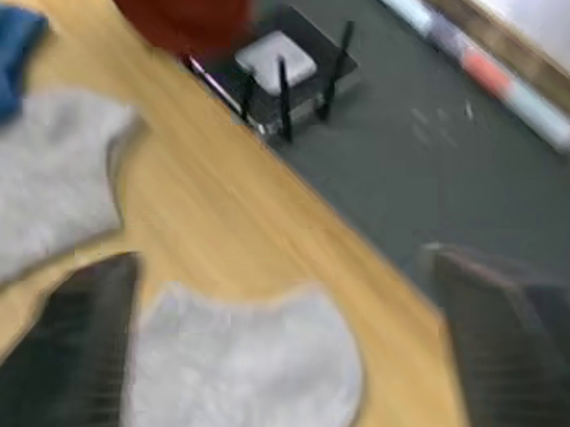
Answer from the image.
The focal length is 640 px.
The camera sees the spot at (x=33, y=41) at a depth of 35 cm.
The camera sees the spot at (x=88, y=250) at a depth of 29 cm.
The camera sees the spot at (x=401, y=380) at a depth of 26 cm.
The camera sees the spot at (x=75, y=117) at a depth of 32 cm.
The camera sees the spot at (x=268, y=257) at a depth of 29 cm.
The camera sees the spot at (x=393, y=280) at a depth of 29 cm.
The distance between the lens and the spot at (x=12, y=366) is 7 cm.
